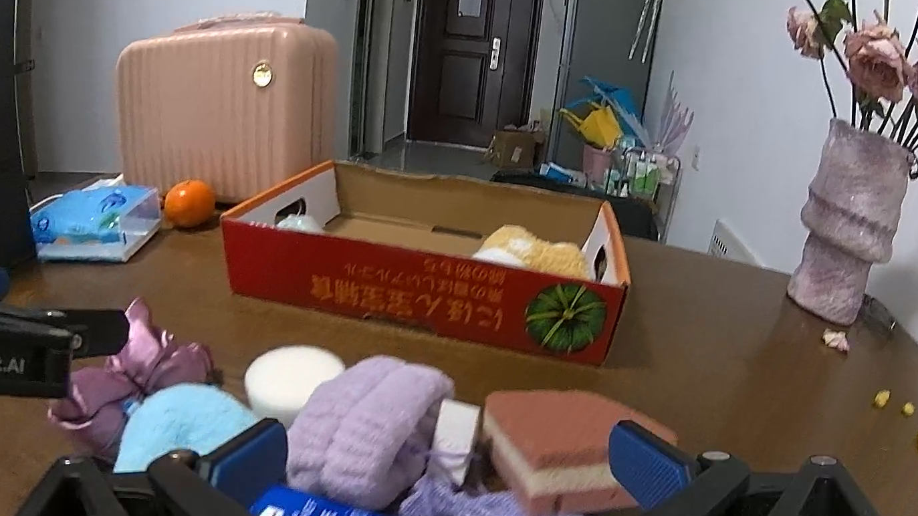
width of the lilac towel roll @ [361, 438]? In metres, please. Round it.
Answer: 0.06 m
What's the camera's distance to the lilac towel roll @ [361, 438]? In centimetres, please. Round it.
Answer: 22 cm
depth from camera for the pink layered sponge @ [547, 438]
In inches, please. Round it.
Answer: 8 in
